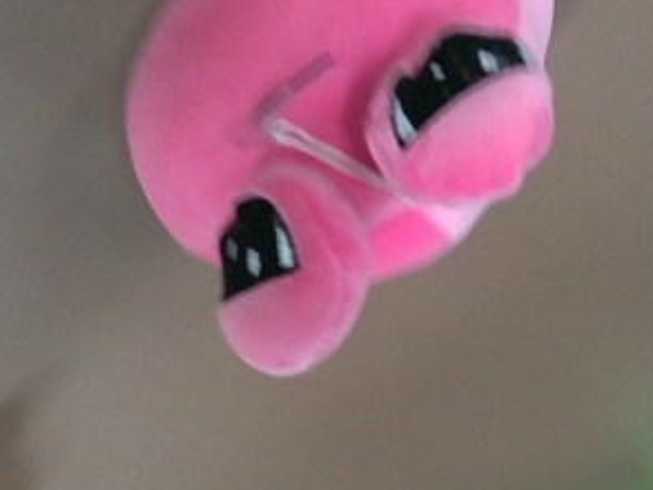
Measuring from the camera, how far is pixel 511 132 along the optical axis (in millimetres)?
243

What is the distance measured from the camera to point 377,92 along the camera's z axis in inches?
10.31

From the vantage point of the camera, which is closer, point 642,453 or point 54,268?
point 54,268

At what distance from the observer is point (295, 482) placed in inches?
25.18

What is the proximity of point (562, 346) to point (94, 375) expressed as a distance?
0.307m

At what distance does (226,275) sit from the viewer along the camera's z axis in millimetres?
280

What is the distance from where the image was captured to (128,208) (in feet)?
1.520

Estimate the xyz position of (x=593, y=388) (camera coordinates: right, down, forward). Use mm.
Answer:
(186, 100, 614)

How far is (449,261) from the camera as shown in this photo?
0.519 meters

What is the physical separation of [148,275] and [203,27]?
0.691 ft

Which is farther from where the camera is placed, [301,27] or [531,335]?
[531,335]

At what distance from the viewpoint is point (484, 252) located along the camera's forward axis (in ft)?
1.698

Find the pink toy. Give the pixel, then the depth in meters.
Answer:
(333, 76), 0.283 meters

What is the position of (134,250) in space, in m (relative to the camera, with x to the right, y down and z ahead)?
(-0.108, 0.003, 0.482)

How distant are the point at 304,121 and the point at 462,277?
0.885ft

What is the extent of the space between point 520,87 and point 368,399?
378mm

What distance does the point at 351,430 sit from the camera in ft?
1.998
